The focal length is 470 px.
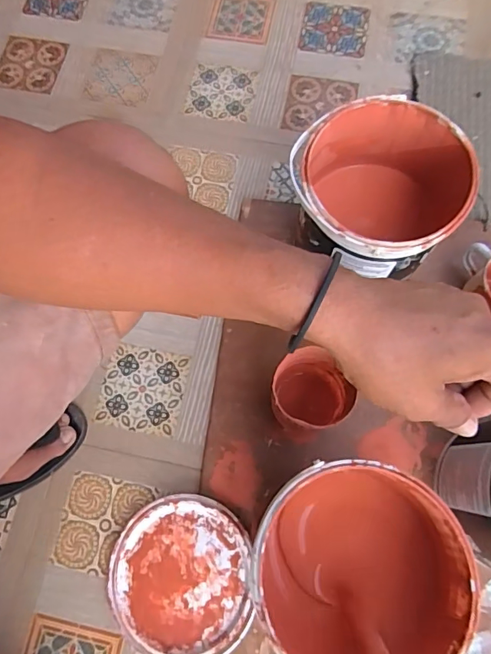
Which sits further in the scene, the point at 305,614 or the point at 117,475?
the point at 117,475

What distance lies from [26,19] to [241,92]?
0.422 m

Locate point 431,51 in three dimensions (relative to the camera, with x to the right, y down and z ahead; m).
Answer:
(0.311, -0.462, 0.780)

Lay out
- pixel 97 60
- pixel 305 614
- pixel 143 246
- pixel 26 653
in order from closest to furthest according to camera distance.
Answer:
pixel 143 246 → pixel 305 614 → pixel 26 653 → pixel 97 60

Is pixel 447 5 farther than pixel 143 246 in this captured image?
Yes

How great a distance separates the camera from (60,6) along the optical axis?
2.718ft

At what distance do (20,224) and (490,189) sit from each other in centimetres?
68.1

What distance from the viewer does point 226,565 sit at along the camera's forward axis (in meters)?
0.553

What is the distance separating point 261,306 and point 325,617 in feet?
1.204

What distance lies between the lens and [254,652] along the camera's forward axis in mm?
534

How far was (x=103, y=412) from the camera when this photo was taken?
2.046 ft

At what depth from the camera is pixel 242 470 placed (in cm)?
59.1

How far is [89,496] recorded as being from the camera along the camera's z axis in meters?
0.594

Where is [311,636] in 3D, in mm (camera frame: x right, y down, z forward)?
(63, 296, 454)

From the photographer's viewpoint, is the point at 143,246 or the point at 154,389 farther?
the point at 154,389

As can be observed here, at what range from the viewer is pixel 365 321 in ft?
0.835

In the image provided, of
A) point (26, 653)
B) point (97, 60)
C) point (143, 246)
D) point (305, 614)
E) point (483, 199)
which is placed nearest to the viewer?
point (143, 246)

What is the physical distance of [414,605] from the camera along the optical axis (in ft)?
1.413

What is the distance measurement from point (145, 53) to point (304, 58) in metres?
0.270

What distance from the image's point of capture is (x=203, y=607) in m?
0.543

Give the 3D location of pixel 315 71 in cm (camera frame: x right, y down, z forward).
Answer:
(11.7, -42.5, 77.3)

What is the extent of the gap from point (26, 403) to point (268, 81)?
0.664 m

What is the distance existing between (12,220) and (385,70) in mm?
731
